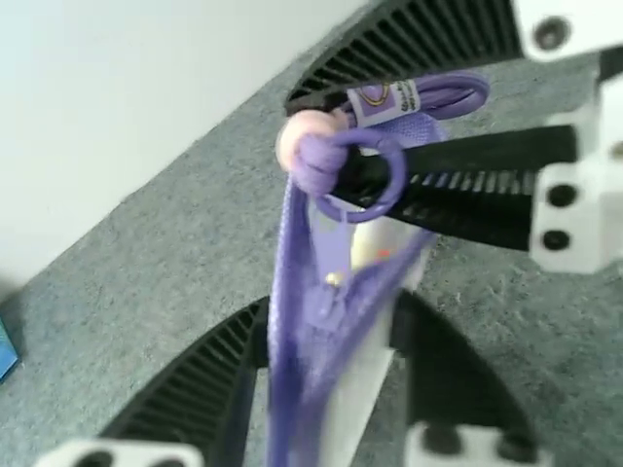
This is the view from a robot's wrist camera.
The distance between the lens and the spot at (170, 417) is 0.09 m.
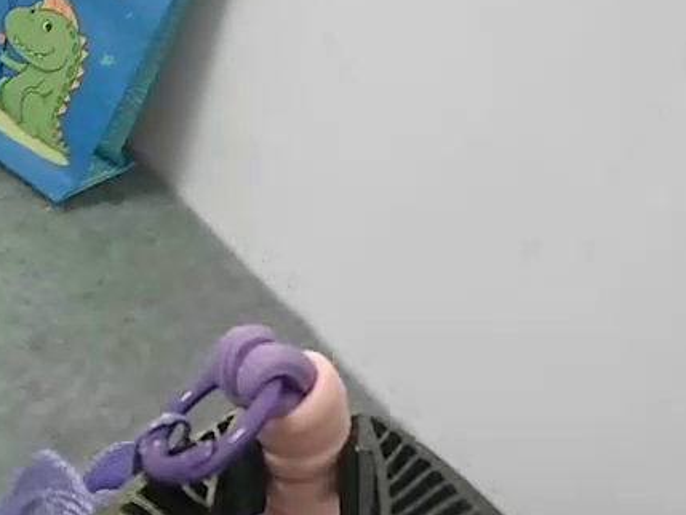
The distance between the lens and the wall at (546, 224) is 0.46 m.
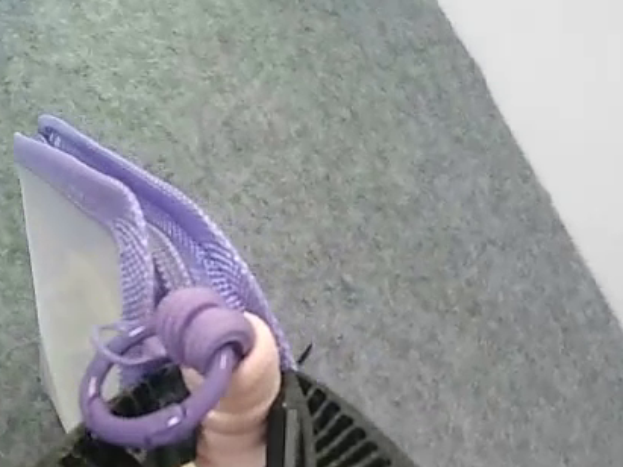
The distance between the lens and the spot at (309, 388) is 0.13 m.
